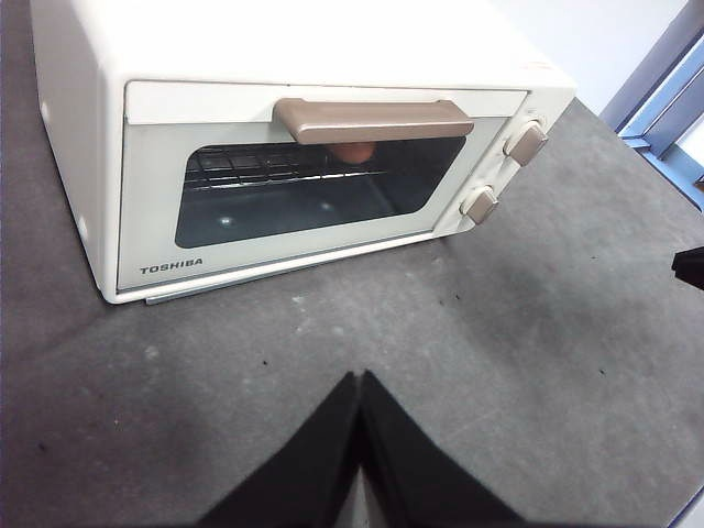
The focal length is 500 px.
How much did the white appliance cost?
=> I can't tell its price from the photo.
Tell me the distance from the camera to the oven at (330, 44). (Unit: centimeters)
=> 29.5
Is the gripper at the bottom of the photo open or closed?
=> The gripper looks closed, with its black fingertips together.
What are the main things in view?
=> A white toaster oven with a round reddish-brown item inside, a dark grey surface, and black gripper fingers
